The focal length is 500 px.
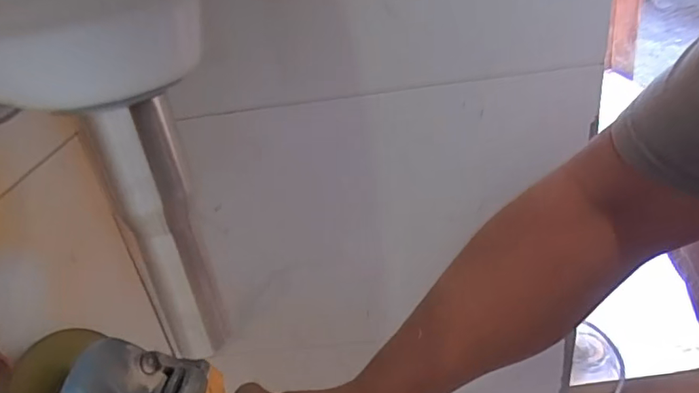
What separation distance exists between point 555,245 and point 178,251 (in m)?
0.25

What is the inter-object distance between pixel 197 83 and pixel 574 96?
0.34 m

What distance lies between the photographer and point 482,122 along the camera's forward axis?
0.47 meters

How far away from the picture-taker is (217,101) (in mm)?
452

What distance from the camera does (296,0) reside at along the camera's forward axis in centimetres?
39.1

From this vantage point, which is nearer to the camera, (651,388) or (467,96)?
(467,96)

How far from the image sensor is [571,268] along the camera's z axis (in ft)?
1.15

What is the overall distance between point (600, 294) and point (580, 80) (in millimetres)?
191

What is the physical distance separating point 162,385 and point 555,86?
0.40 m

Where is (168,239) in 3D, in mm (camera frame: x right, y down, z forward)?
(-87, 21, 240)

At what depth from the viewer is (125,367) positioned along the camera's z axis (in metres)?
0.34

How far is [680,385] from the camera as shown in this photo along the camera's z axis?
78.4 centimetres

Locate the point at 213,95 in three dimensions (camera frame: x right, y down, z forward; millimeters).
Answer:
(-122, -90, 448)

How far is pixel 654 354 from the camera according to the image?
2.684 feet

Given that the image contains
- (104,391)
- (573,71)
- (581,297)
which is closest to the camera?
(104,391)

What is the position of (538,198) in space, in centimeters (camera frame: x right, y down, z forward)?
(13.5, 0.1, 36.0)

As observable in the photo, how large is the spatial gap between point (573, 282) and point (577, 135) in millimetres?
174

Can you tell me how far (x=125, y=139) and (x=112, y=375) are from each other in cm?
19.6

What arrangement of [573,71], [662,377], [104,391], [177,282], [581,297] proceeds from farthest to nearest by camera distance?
1. [662,377]
2. [573,71]
3. [581,297]
4. [104,391]
5. [177,282]

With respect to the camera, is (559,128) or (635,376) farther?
(635,376)

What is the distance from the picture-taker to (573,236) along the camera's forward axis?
34.5 centimetres

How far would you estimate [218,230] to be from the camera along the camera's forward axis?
51.8 centimetres

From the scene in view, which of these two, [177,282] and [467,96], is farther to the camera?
[467,96]
